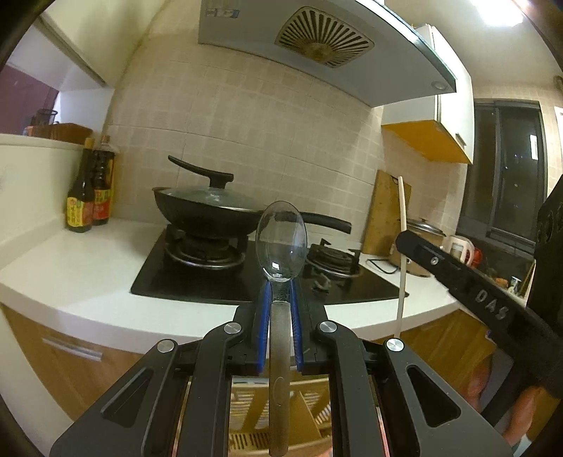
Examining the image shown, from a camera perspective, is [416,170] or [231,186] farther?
[416,170]

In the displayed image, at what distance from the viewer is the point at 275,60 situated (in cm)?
70.1

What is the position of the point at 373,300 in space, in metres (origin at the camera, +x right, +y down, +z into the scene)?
(0.238, 0.174, 0.504)

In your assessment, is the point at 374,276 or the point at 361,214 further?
the point at 361,214

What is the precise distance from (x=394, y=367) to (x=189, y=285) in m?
0.40

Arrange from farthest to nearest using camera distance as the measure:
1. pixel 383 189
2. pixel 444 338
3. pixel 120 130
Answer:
pixel 383 189
pixel 444 338
pixel 120 130

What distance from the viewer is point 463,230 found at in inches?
45.62

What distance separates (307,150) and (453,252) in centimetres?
87.3

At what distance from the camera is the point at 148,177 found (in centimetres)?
67.7

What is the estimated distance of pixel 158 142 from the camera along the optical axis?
2.149ft

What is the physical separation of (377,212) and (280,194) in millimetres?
532

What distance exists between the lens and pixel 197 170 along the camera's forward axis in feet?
1.64

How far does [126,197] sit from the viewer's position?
0.66 meters

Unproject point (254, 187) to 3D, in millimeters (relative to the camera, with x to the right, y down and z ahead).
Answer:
(-107, -179, 836)

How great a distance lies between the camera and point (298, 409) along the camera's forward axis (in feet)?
0.61

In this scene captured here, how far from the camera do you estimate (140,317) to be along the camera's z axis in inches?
9.84

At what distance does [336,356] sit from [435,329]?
867mm
